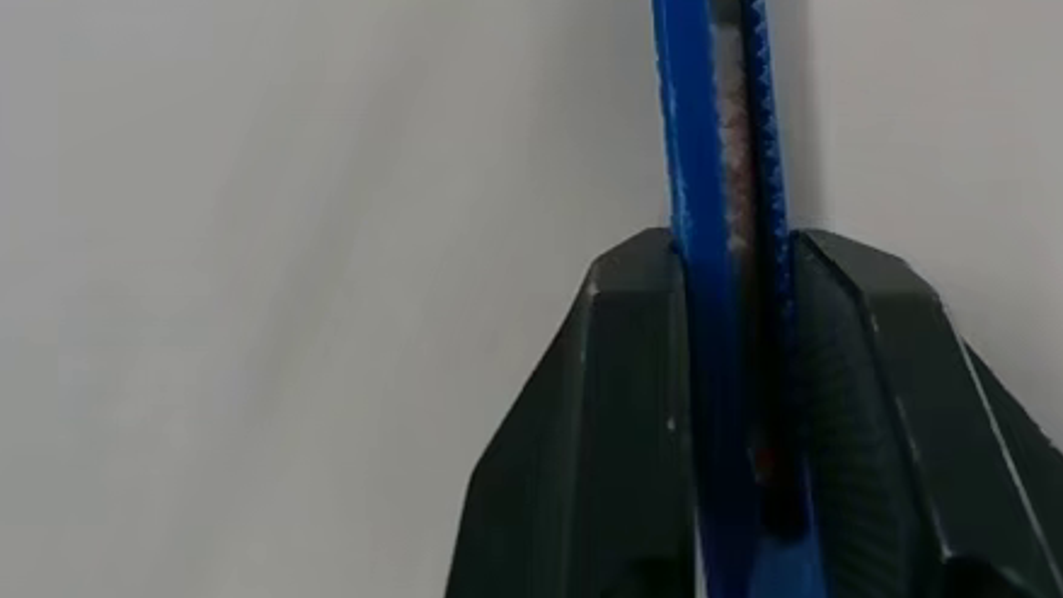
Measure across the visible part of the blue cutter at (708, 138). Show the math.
Actual size ≈ 1.2 cm
Edge pixels: (668, 143), (778, 131)
Size in pixels = √((778 − 668)² + (143 − 131)²) = 111 px
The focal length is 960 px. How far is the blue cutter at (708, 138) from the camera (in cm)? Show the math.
Depth = focal length × actual size ÷ size in pixels = 960 × 1.2 ÷ 111 = 10.4 cm
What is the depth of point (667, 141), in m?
0.096
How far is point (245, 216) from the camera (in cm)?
10.7
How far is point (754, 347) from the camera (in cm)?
9.3
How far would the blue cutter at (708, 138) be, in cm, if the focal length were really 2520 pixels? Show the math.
Depth = focal length × actual size ÷ size in pixels = 2520 × 1.2 ÷ 111 = 27.2 cm
